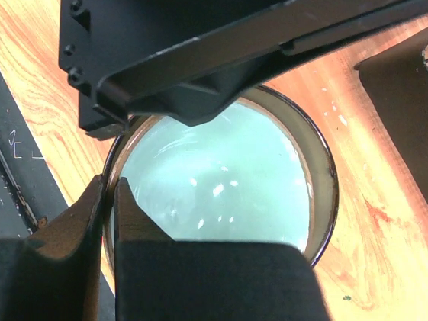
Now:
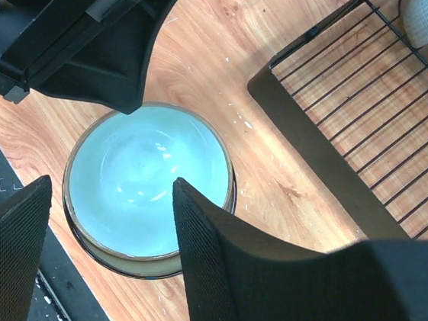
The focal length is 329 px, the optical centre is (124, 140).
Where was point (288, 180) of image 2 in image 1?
[380, 198]
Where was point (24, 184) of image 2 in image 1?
[45, 156]
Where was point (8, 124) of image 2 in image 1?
[30, 77]
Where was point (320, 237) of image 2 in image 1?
[403, 273]
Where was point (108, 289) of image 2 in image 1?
hidden
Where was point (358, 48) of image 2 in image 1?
out of view
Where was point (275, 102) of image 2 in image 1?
[402, 101]
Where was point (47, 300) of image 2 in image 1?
hidden
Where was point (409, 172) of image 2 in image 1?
out of view
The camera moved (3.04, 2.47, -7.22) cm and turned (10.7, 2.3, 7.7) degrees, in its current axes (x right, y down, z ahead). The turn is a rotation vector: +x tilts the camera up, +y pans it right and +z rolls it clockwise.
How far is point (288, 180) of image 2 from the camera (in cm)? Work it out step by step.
Match in image 1: (380, 198)
Lens distortion: small
Without the rotation = (380, 198) rotated by (-10.7, -2.3, -7.7) degrees = (379, 226)
Parallax in x = 379 - 288 = 91 px
Pixels from centre = 379 - 124 = 255 px
Depth = (focal length * move right - pixels from centre * move ahead) / parallax = (329 * 3.04 - 255 * (-7.22)) / 91 = (1000.16 - (-1841.1)) / 91 = 2841.26 / 91 = 31.2 cm
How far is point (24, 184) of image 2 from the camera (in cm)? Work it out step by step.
Match in image 1: (45, 156)
Lens distortion: small
Without the rotation = (45, 156) rotated by (-10.7, -2.3, -7.7) degrees = (35, 231)
Parallax in y = 231 - 184 = 47 px
Pixels from centre = 231 - 140 = 91 px
Depth = (focal length * move down - pixels from centre * move ahead) / parallax = (329 * 2.47 - 91 * (-7.22)) / 47 = (812.63 - (-657.02)) / 47 = 1469.65 / 47 = 31.3 cm
